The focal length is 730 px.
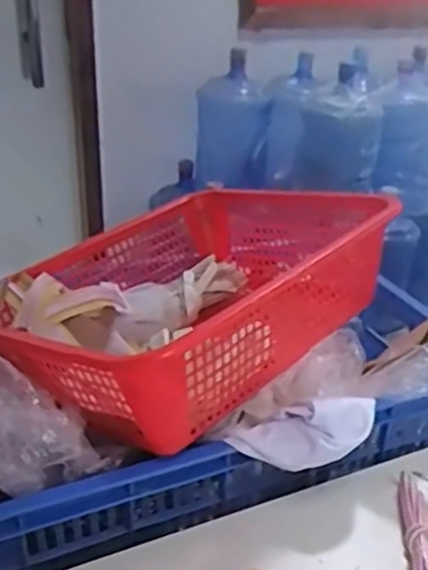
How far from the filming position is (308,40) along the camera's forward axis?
2.266m

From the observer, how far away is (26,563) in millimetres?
615

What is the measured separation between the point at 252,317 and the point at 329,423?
5.14 inches

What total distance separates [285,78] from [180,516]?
1.858 metres

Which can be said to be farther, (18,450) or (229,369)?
(229,369)

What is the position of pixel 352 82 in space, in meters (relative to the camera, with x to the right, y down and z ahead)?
(0.407, -0.588, 2.176)

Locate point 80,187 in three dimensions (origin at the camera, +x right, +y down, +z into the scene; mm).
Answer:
(-473, -342, 2674)

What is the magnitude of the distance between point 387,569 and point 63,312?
0.377 metres

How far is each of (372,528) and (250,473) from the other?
0.435 ft

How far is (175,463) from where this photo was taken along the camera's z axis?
62.7 centimetres

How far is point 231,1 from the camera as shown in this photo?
2.209 meters

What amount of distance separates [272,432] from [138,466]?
13.0 centimetres

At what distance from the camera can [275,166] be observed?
2.319 metres

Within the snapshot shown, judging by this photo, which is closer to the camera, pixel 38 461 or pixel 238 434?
pixel 38 461

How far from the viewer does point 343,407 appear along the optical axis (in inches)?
26.77

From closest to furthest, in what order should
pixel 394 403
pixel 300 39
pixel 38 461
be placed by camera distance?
pixel 38 461, pixel 394 403, pixel 300 39

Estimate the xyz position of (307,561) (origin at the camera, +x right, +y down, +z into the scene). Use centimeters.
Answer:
(8.1, 23.9, 60.6)

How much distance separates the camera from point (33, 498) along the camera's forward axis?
585mm

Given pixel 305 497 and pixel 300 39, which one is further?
pixel 300 39

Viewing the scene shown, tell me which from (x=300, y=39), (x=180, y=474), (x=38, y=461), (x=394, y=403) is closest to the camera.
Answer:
(x=38, y=461)

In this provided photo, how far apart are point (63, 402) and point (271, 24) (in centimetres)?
208.1

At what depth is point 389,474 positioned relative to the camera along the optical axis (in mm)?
719

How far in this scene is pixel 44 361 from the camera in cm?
63.2
